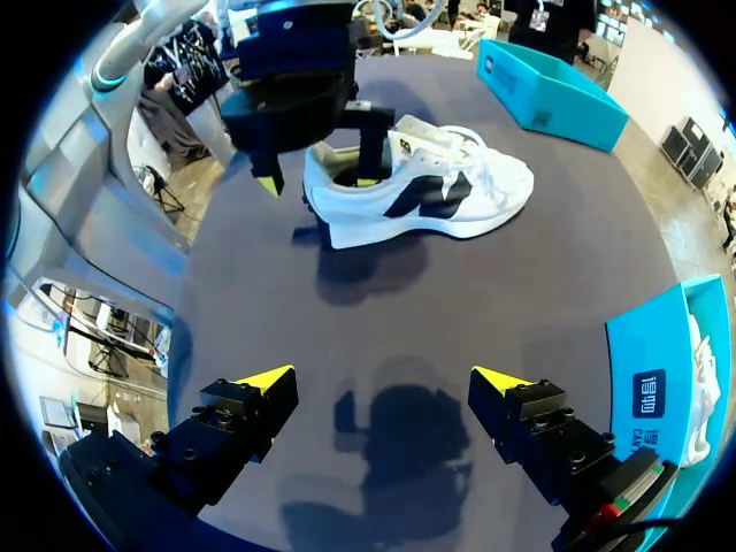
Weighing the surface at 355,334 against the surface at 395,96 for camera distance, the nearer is the surface at 355,334.
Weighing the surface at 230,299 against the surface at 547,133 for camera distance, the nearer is the surface at 230,299.
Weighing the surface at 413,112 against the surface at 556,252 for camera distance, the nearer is the surface at 556,252.
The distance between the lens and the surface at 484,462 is 18.6 cm.
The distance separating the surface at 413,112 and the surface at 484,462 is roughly 58.7 cm.
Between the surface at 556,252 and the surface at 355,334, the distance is 27.9 cm.
